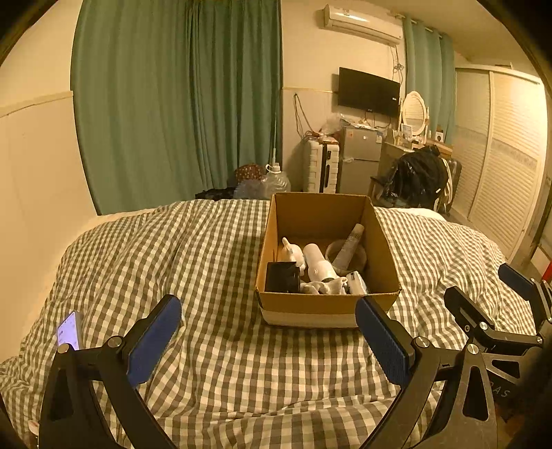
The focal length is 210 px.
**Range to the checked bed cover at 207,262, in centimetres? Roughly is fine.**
40 cm

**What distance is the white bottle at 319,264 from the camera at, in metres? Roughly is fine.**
0.34 m

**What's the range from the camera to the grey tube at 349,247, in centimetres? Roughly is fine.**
37 cm

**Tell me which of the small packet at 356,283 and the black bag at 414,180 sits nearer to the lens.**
the small packet

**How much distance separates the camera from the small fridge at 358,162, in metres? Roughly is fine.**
1.76 m

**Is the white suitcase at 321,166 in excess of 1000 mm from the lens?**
yes

